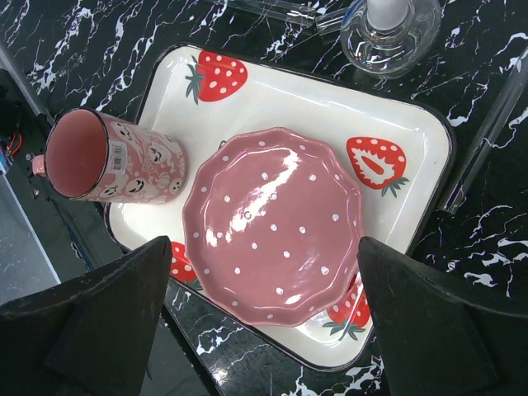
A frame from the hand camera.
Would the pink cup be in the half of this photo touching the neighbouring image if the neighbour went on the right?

no

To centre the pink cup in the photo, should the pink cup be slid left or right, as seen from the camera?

right

